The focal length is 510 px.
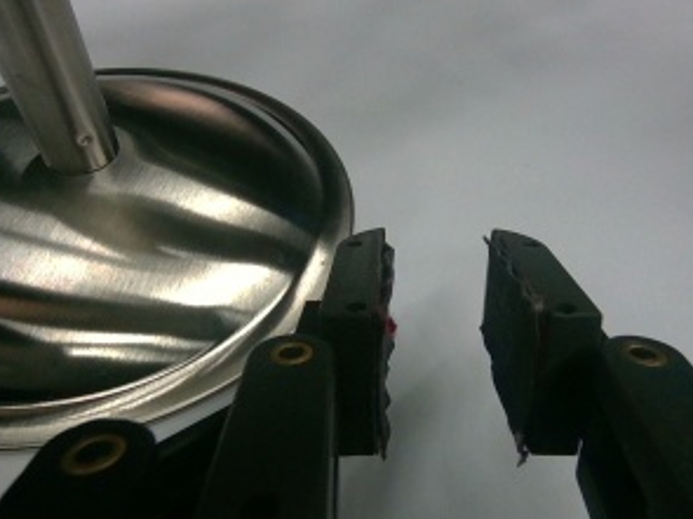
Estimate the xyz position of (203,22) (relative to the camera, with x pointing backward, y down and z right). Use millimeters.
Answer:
(-244, -111, -66)

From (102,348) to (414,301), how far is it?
0.080 meters

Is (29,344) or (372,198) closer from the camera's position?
(29,344)

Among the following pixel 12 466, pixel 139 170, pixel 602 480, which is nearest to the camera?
pixel 602 480

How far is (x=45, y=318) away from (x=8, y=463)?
0.034 m

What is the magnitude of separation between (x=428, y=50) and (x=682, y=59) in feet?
0.465

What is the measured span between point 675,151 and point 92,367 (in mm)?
222

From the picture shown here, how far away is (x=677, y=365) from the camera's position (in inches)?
2.49

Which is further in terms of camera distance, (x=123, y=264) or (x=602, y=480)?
(x=123, y=264)

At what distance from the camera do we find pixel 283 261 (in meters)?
0.144

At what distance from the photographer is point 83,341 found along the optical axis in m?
0.128

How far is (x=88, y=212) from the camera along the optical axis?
0.151 m

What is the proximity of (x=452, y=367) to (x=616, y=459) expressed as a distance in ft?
0.234

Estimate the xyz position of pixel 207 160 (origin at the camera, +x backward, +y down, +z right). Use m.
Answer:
(-0.166, -0.031, -0.044)

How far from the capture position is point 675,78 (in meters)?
0.242

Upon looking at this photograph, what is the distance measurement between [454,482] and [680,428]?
0.068 meters

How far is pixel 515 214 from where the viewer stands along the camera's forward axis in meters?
0.170

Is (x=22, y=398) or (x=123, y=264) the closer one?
(x=22, y=398)

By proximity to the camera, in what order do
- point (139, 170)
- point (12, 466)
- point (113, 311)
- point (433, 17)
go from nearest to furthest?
point (12, 466) → point (113, 311) → point (139, 170) → point (433, 17)

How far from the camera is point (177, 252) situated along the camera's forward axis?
146 mm

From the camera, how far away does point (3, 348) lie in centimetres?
12.6

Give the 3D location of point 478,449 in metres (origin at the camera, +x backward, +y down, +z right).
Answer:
(-0.117, 0.045, 0.031)

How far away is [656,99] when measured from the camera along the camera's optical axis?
0.745 ft
